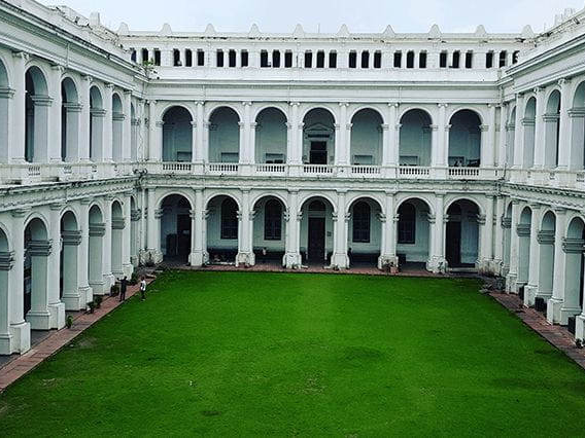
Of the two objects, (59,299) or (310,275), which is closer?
(59,299)

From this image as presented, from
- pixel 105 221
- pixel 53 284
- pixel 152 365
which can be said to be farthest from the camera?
pixel 105 221

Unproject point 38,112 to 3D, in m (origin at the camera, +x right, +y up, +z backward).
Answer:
(-8.93, 3.75, -26.20)

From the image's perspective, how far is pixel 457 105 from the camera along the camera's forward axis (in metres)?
41.6

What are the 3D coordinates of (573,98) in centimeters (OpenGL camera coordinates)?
(1085, 468, -2866)

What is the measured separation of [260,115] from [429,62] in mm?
10969

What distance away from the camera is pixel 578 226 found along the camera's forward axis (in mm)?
28456

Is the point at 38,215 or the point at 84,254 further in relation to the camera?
the point at 84,254

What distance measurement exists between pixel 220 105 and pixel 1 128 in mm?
20440

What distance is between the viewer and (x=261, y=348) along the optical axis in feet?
81.6

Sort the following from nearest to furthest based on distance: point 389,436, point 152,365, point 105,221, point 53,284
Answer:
point 389,436, point 152,365, point 53,284, point 105,221

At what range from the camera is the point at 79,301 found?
30.1 metres

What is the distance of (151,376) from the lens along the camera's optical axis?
21529 millimetres

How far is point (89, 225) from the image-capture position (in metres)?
32.2

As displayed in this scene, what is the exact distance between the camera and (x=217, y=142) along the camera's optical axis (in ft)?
151

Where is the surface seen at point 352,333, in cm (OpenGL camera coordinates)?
(221, -420, -2719)

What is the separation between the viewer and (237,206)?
152 feet

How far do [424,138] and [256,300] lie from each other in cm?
1758

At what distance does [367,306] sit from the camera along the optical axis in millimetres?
32228

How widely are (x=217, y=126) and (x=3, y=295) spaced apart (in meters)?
24.5

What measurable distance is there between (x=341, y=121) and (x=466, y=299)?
43.3ft

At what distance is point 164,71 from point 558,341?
2655cm

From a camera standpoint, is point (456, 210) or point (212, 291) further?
point (456, 210)
